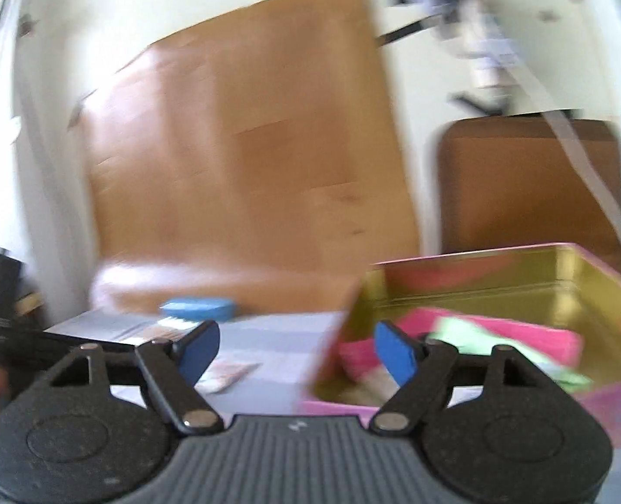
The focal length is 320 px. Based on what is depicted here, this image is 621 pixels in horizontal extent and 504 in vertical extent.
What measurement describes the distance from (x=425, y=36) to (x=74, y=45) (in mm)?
863

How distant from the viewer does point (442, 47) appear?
1.260 feet

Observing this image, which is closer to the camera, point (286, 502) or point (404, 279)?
point (286, 502)

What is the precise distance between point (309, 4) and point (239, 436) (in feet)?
1.835

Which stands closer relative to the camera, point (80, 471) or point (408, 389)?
point (80, 471)

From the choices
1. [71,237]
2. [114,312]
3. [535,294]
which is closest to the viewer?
[535,294]

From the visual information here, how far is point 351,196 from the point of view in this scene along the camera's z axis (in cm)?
49.1

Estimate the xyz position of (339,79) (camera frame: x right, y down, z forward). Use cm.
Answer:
(4.6, -26.0, 43.7)

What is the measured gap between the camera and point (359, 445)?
0.050 metres

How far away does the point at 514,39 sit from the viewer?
13.42 inches

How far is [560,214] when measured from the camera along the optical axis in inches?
14.79

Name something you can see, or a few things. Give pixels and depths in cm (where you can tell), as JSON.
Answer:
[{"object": "pink cloth", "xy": [533, 340]}, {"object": "pink tin box", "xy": [564, 275], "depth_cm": 34.3}, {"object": "green packet", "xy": [477, 335], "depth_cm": 25.4}]

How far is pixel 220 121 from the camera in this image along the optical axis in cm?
50.4

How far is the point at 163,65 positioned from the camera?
0.493 metres

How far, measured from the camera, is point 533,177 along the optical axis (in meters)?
0.376

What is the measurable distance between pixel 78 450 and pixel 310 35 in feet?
1.763

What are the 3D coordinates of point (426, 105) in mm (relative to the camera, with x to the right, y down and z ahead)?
(172, -214, 419)

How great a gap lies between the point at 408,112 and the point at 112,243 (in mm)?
698
